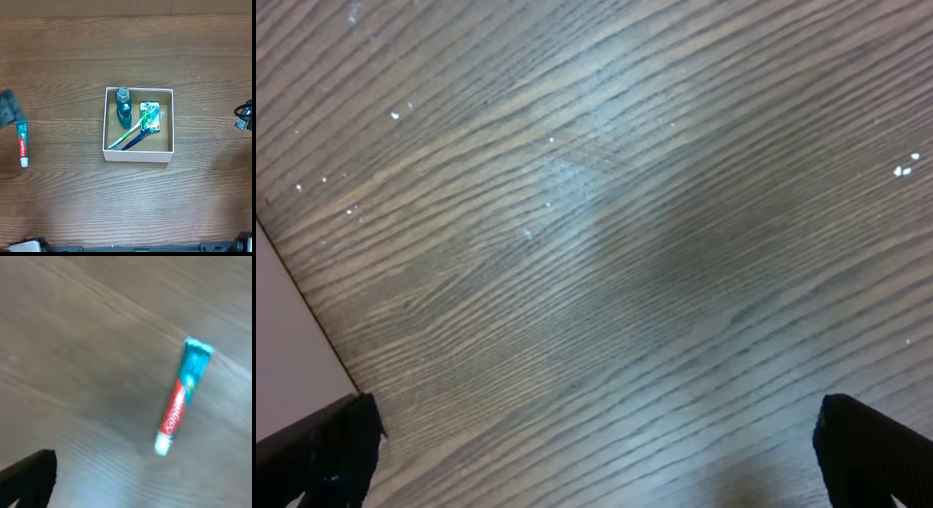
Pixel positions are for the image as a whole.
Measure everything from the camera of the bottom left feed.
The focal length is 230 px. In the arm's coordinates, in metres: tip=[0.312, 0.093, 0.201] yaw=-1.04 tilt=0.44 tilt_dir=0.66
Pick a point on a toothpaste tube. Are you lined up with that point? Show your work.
Toothpaste tube: pixel (180, 395)
Spot straight below the gripper: (166, 406)
Error right in the image ~ 0.017 m
Error up in the image ~ 0.015 m
Image right, in the arm's axes = (cos(yaw), sin(yaw)) = (cos(-1.04), sin(-1.04)) = (0.506, -0.862)
Image up, in the arm's axes = (-sin(yaw), cos(yaw)) = (0.862, 0.506)
Move = error right * image right + error up * image up = 0.017 * (0.506, -0.862) + 0.015 * (0.862, 0.506) = (0.022, -0.007) m
Goal = tip + move = (0.312, 0.093) + (0.022, -0.007) = (0.334, 0.086) m
Length of the move = sqrt(0.022**2 + (-0.007)**2) = 0.023 m
Lined up (within 0.02 m)? 0.023 >= 0.02, so no
